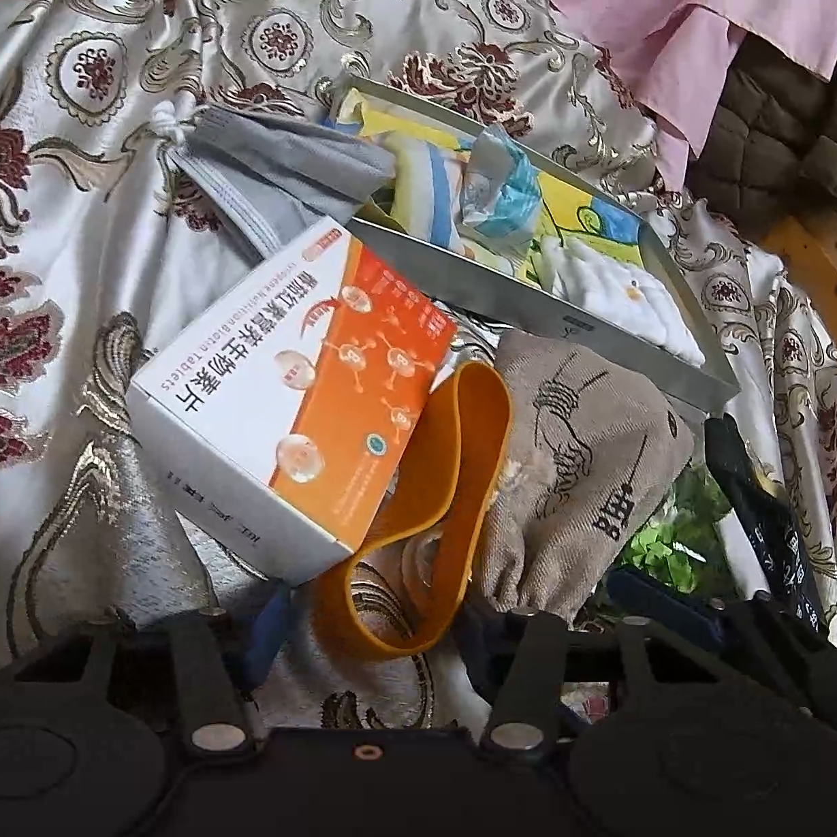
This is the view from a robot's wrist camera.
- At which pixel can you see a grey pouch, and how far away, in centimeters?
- column 289, row 169, 20 centimeters
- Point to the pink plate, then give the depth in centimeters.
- I can't find the pink plate in this picture.
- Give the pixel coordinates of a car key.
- I'd need a view that shows the car key, and this one doesn't.
